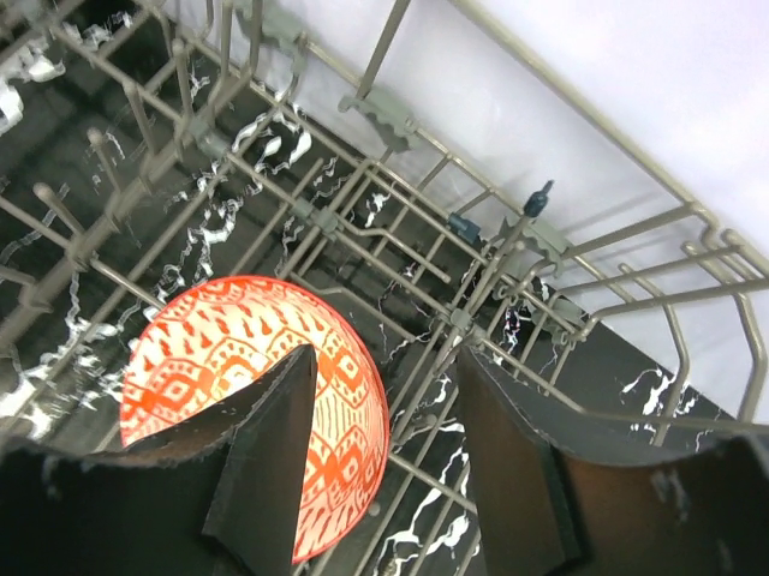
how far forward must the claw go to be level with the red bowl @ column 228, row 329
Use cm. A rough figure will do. 4cm
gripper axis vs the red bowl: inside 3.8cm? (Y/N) N
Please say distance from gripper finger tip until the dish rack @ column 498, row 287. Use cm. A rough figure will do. 19cm
